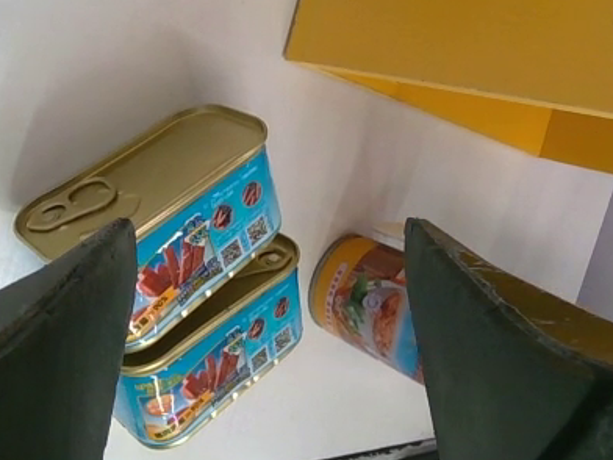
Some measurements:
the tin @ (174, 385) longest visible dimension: 9.4 cm
